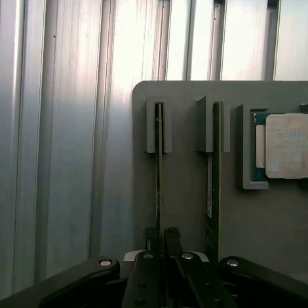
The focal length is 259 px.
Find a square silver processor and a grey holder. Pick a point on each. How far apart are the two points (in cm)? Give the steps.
Square silver processor: at (293, 146), depth ≈ 17.0 cm
Grey holder: at (185, 210), depth ≈ 18.2 cm
Difference in the image plane ≈ 8.3 cm
Depth difference = 18.2 − 17.0 = 1.2 cm
Straight-line distance = √(difference in the image plane² + depth difference²) = √(8.3² + 1.2²) = 8.4 cm
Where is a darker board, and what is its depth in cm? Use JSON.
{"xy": [213, 171], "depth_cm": 16.6}
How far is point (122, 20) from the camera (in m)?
0.185
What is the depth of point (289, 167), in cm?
17.0
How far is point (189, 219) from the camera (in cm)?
18.2
